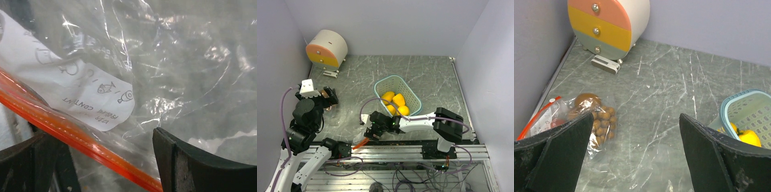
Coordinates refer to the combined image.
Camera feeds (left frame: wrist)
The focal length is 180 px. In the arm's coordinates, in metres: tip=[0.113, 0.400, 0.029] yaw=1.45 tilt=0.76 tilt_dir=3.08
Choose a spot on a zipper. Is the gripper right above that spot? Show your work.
Zipper: pixel (77, 135)
Where the gripper would land: (110, 127)
Gap right in the picture ≈ -0.027 m
Gap up in the picture ≈ -0.005 m
Picture right, in the arm's axes = (cos(yaw), sin(yaw)) = (cos(1.45), sin(1.45)) = (0.121, 0.993)
Picture up, in the arm's axes = (-sin(yaw), cos(yaw)) = (-0.993, 0.121)
Move = gap right × picture right + gap up × picture up = -0.027 × (0.121, 0.993) + (-0.005) × (-0.993, 0.121) = (0.002, -0.027) m
New position = tip + move = (0.113, 0.400) + (0.002, -0.027) = (0.115, 0.373) m
Distance to move = √(0.002² + (-0.027)²) = 0.027 m
Lined up (within 0.02 m)? 0.027 ≥ 0.02, so no
